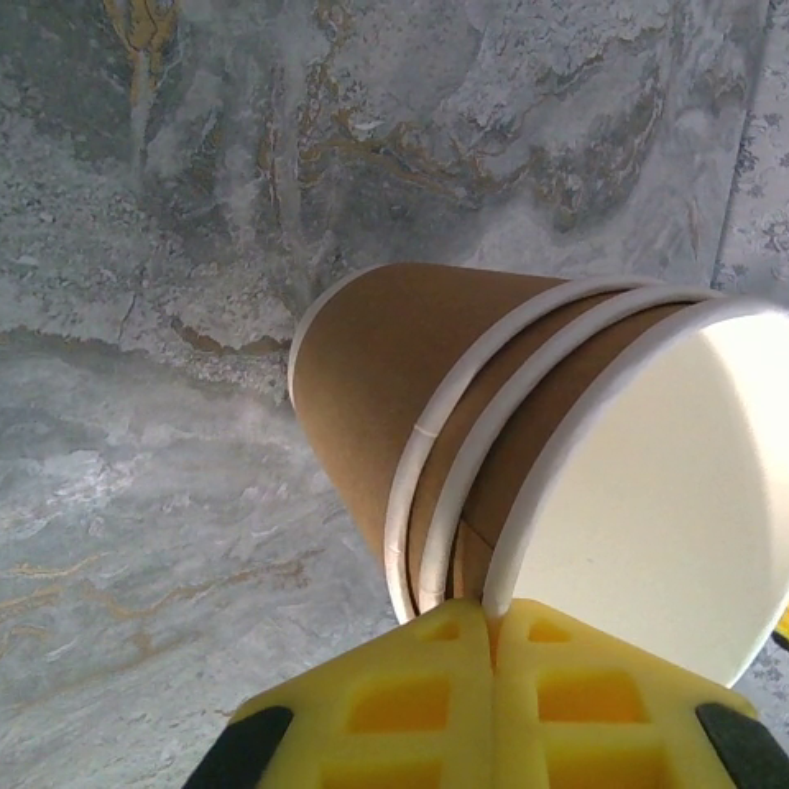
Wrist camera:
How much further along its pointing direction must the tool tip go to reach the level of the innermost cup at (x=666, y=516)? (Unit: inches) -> Looks like 1.6 inches.
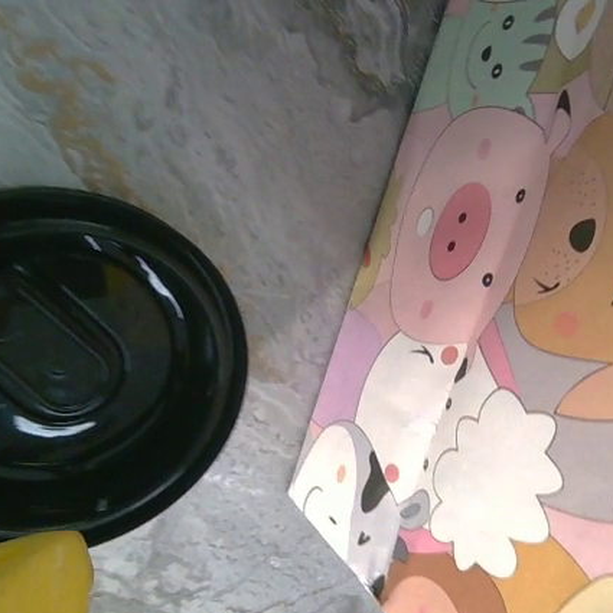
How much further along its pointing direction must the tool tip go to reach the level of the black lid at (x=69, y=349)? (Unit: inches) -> Looks like 2.5 inches.
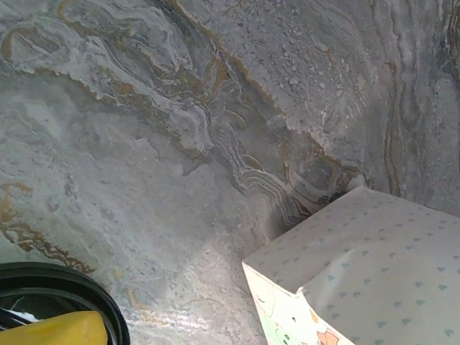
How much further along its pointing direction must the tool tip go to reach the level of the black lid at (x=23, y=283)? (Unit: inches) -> Looks like 1.5 inches.
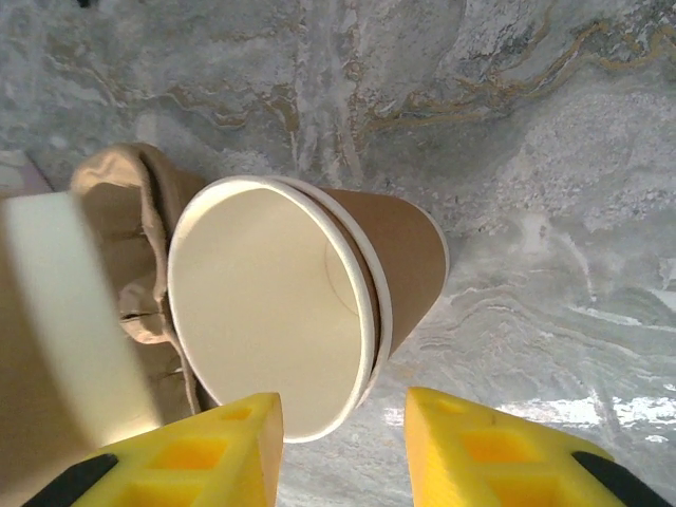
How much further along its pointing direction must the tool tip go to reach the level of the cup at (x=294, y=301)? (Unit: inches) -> Looks like 3.6 inches.
